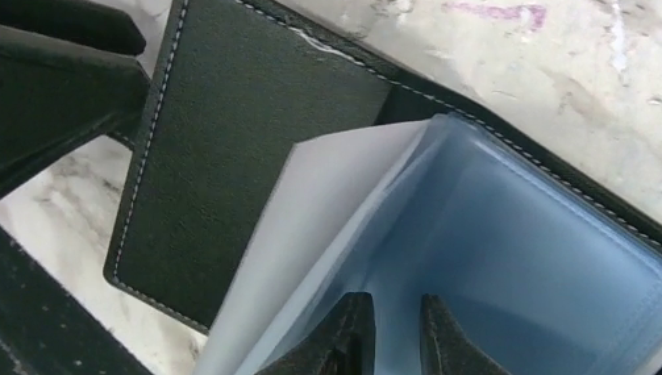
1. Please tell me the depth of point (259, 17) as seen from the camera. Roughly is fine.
15cm
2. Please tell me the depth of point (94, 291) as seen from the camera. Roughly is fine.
26cm
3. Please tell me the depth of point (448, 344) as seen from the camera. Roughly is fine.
10cm
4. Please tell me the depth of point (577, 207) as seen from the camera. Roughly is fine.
13cm
